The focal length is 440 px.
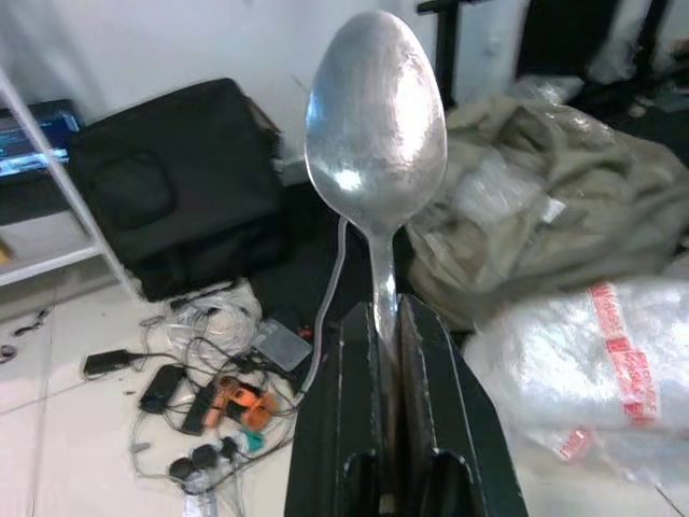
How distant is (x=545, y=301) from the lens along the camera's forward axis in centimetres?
82.8

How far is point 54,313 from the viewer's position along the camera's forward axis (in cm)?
122.8

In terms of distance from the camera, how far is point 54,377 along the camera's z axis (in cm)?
108.6

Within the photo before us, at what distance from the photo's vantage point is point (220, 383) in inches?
39.33

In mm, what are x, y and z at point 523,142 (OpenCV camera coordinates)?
(377, -246, 942)

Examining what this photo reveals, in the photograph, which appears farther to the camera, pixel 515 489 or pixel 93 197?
pixel 93 197

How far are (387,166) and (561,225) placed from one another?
0.72 meters

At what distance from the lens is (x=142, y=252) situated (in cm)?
108.1

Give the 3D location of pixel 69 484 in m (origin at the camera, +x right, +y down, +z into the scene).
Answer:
(-0.578, 0.470, 0.904)

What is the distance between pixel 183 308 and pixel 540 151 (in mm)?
962

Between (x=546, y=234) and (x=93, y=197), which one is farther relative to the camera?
(x=93, y=197)

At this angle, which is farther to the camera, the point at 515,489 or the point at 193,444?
the point at 193,444

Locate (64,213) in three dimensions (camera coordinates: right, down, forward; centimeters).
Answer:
(-68.8, -10.5, 105.5)

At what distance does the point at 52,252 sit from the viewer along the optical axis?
110.1 centimetres

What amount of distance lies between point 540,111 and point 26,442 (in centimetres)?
136.6

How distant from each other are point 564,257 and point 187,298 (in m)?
0.94

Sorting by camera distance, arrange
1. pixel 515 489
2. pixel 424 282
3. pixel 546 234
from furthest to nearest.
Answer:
pixel 424 282, pixel 546 234, pixel 515 489

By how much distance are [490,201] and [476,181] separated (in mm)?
50

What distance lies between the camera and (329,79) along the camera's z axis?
4.87 inches

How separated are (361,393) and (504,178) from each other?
2.902 feet

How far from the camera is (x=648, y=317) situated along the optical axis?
2.471ft

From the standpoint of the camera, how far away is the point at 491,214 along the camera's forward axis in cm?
83.8

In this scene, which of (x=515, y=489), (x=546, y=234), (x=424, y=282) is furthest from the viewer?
(x=424, y=282)
